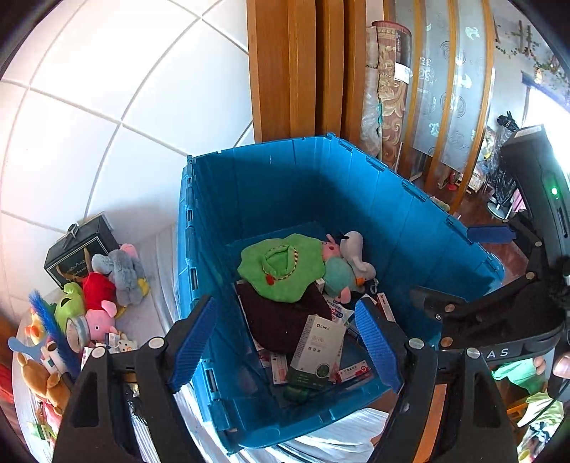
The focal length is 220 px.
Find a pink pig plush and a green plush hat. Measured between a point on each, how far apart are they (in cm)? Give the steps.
Pink pig plush: pixel (103, 315), depth ~ 39.6 cm
Green plush hat: pixel (280, 267), depth ~ 49.1 cm
Gap across the image ~ 47.2 cm
Depth gap = 49.1 - 39.6 = 9.5 cm
Total distance = sqrt(gap across the image**2 + depth gap**2) = sqrt(47.2**2 + 9.5**2) = 48.1 cm
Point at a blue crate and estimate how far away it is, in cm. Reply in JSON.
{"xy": [315, 187], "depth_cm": 63.0}
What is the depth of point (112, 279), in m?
0.447
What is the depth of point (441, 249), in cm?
29.4
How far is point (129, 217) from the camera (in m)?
0.626
